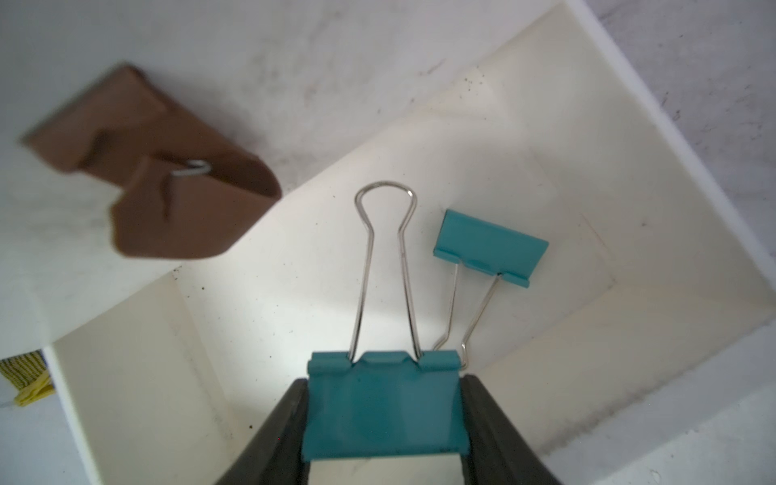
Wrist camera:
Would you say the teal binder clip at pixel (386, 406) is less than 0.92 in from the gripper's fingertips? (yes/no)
Yes
